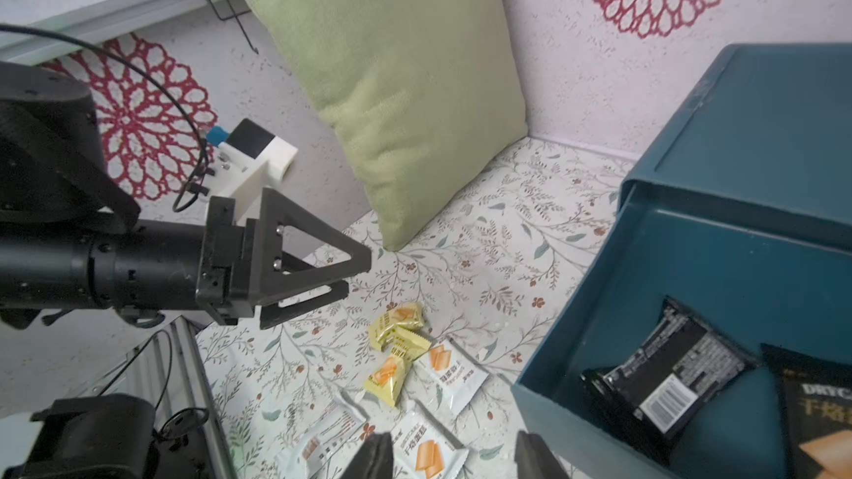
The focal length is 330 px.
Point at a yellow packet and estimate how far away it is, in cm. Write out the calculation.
Position in the image: (405, 316)
Edge pixels: (369, 339), (422, 309)
Span in the image = √((422 − 369)² + (339 − 309)²) = 61 px
Actual span ≈ 8.1 cm
Distance from the camera = focal length × actual span ÷ span in the image = 330 × 8.1 ÷ 61 = 43.8 cm
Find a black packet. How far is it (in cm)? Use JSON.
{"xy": [649, 393], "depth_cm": 17.2}
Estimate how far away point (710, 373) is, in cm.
17.4
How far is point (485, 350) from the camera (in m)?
0.408
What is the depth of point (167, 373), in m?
0.503
